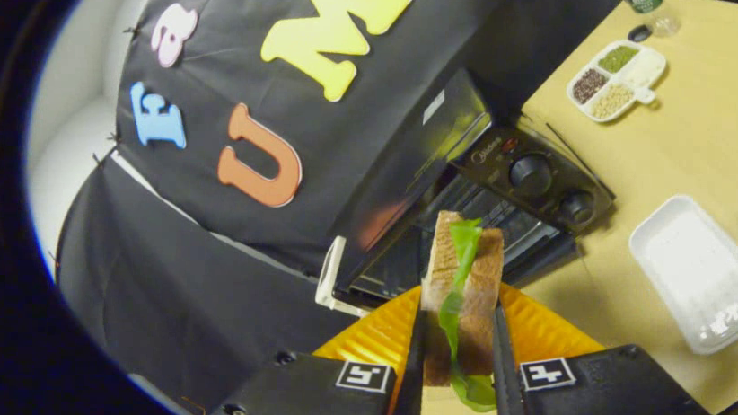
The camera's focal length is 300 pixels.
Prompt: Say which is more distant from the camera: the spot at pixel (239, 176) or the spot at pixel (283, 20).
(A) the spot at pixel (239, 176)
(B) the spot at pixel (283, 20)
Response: A

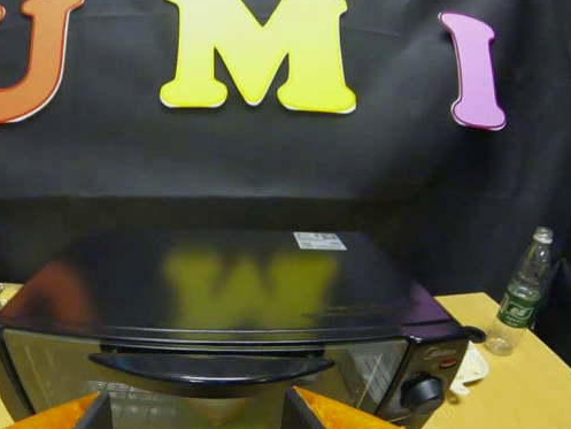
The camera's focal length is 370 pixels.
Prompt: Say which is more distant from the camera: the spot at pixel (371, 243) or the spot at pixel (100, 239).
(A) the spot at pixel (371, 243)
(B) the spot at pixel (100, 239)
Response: A

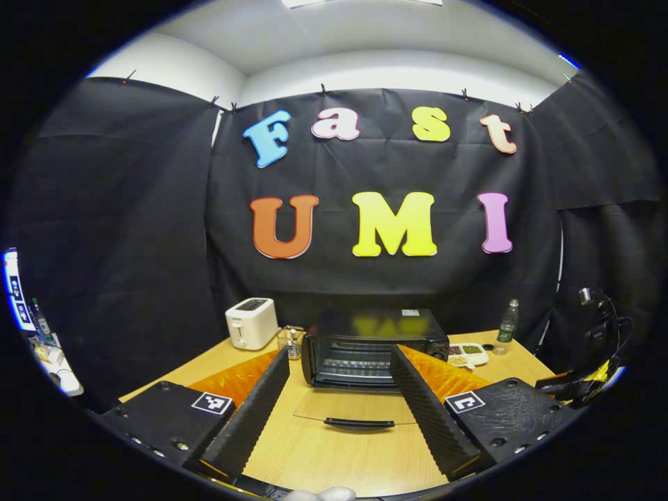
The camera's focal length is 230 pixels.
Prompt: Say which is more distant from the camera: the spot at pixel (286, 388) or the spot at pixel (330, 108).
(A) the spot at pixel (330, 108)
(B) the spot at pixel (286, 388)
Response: A

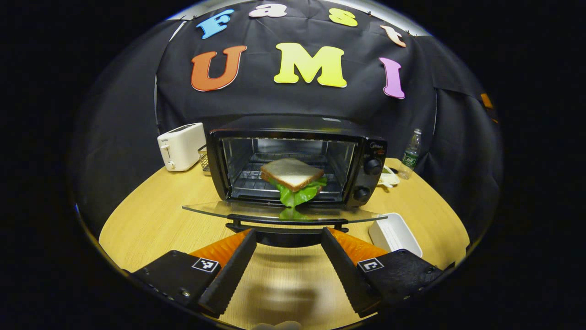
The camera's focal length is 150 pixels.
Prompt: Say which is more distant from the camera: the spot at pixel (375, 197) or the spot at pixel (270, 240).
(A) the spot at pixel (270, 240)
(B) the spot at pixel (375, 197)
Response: B

